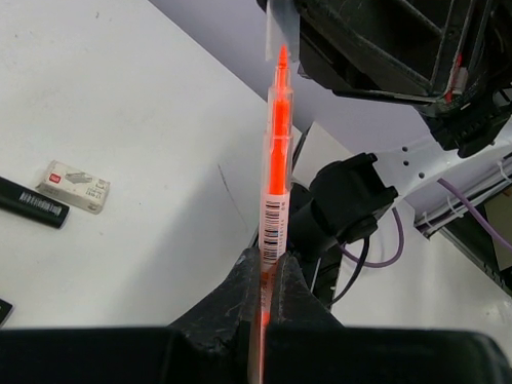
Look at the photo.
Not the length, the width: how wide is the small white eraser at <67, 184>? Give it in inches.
Roughly 1.3in.
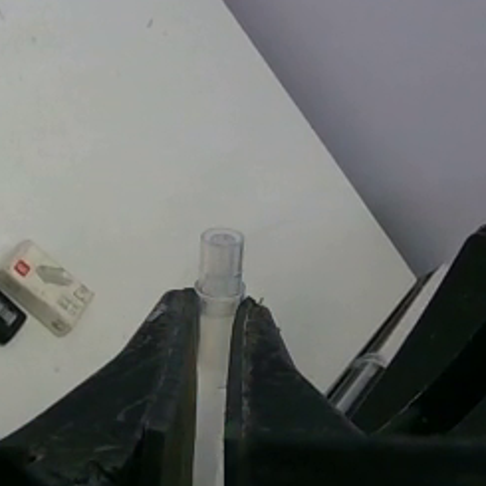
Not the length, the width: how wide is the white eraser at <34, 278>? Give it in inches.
Roughly 1.3in.
